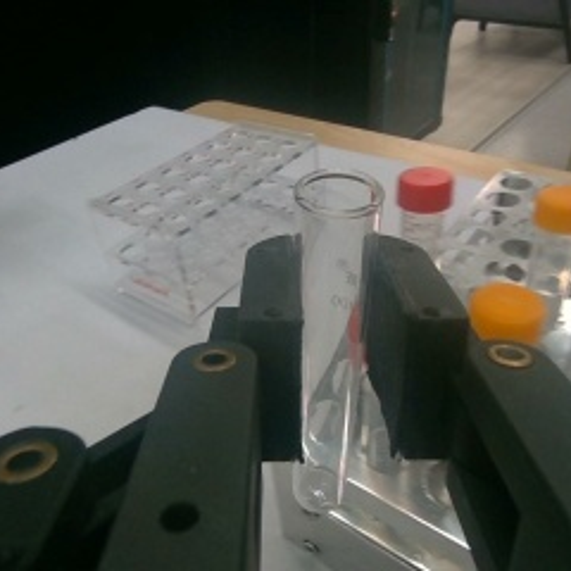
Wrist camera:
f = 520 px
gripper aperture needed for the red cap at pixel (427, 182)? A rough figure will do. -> From the image, the width of the red cap at pixel (427, 182) is estimated at 0.02 m.
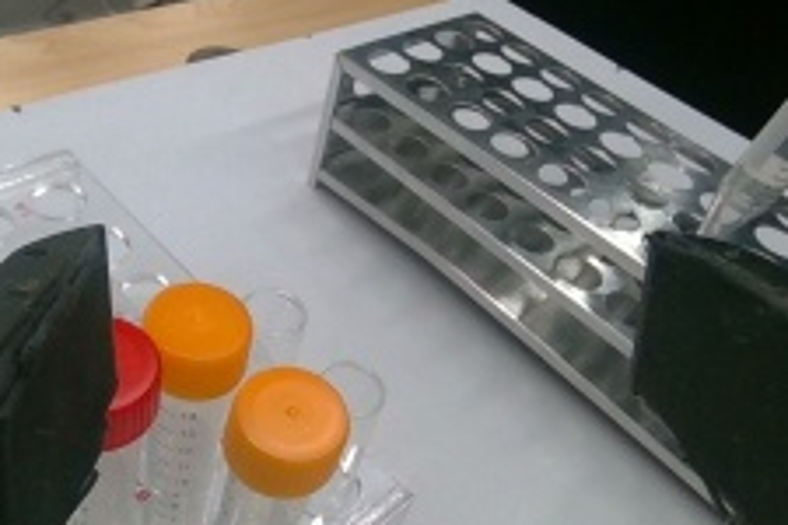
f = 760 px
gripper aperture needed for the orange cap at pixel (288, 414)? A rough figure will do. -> From the image, the width of the orange cap at pixel (288, 414) is estimated at 0.02 m.
